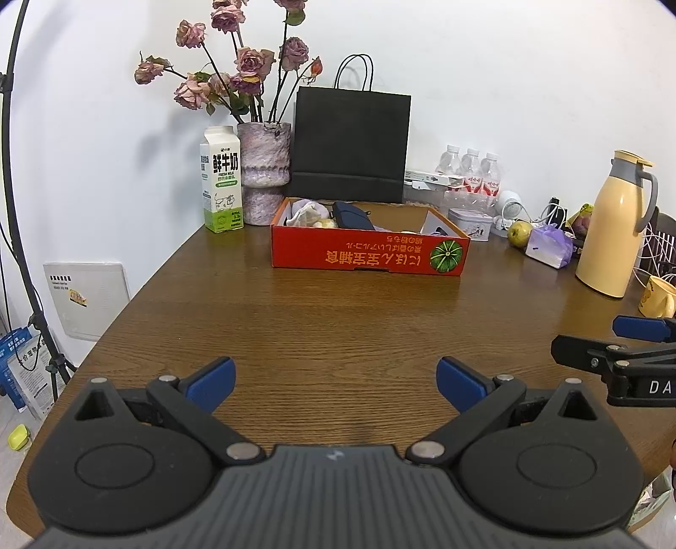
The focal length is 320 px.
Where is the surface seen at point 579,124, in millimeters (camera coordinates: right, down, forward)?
(806, -523, 717)

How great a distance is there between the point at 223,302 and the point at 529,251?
680mm

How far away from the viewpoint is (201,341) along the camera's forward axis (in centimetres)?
32.7

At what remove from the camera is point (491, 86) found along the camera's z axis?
2.242ft

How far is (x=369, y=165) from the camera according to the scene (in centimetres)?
67.5

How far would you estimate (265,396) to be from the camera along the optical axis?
26.6 cm

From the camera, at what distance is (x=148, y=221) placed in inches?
31.59

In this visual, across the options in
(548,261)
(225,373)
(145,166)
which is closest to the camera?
(225,373)

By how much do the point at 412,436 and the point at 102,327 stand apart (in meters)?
1.178

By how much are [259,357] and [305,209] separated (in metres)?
0.290

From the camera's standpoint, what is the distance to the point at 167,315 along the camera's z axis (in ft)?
1.199

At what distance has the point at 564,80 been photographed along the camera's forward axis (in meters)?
0.651

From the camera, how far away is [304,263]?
0.509 meters

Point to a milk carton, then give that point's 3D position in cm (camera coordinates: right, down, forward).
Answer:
[222,182], at (-24.5, -21.5, 62.4)

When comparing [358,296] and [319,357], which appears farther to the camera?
[358,296]

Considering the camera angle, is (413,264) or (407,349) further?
(413,264)

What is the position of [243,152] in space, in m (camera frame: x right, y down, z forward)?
(-0.204, -0.287, 0.637)

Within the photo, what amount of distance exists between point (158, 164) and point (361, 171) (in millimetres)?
560

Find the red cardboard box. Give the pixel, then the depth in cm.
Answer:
(368, 254), 50.3 cm

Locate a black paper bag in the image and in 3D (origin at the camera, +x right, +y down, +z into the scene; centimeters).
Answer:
[351,144], at (3.3, -30.7, 65.5)

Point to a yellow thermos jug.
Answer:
[613,228]
